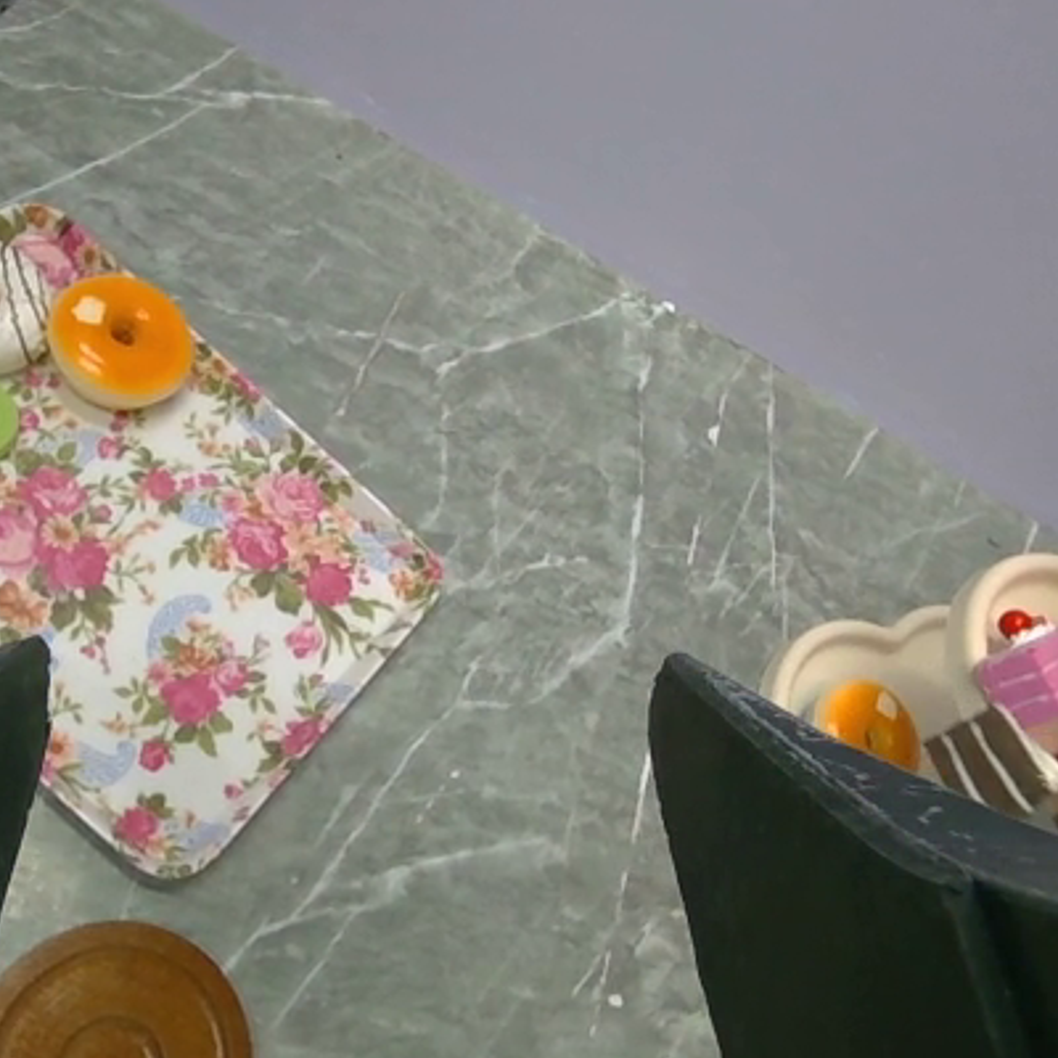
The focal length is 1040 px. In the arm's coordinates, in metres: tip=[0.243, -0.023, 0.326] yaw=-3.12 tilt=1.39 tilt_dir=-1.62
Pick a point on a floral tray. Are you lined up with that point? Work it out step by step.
Floral tray: pixel (212, 580)
Spot straight below the gripper: (61, 935)
Error right in the image ≈ 0.045 m
Error up in the image ≈ 0.164 m
Image right, in the arm's axes = (cos(yaw), sin(yaw)) = (cos(-3.12), sin(-3.12)) = (-1.000, -0.022)
Image up, in the arm's axes = (-sin(yaw), cos(yaw)) = (0.022, -1.000)
Move = error right * image right + error up * image up = 0.045 * (-1.000, -0.022) + 0.164 * (0.022, -1.000) = (-0.041, -0.165) m
Goal = tip + move = (0.243, -0.023) + (-0.041, -0.165) = (0.202, -0.188) m
Distance to move = sqrt((-0.041)^2 + (-0.165)^2) = 0.170 m
Lined up (within 0.02 m)? 0.170 >= 0.02, so no
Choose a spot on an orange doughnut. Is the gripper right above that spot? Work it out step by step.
Orange doughnut: pixel (122, 350)
Spot straight below the gripper: (61, 935)
Error right in the image ≈ -0.017 m, after correcting for the viewing angle (in raw pixels, the point is right of the landing spot)
Error up in the image ≈ 0.260 m
Image right, in the arm's axes = (cos(yaw), sin(yaw)) = (cos(-3.12), sin(-3.12)) = (-1.000, -0.022)
Image up, in the arm's axes = (-sin(yaw), cos(yaw)) = (0.022, -1.000)
Move = error right * image right + error up * image up = -0.017 * (-1.000, -0.022) + 0.260 * (0.022, -1.000) = (0.023, -0.260) m
Goal = tip + move = (0.243, -0.023) + (0.023, -0.260) = (0.266, -0.283) m
Distance to move = sqrt(0.023^2 + (-0.260)^2) = 0.261 m
Lined up (within 0.02 m)? 0.261 >= 0.02, so no
